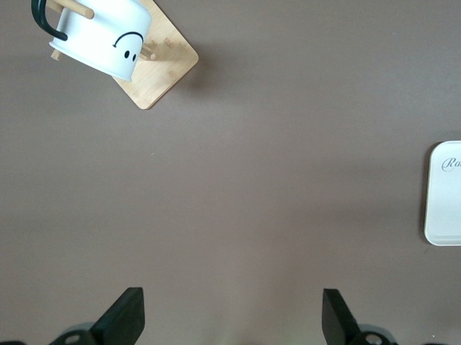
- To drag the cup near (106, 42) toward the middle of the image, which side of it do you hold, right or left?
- right
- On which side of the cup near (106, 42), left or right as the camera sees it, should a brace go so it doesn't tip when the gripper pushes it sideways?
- left
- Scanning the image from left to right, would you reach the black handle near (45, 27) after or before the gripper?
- before
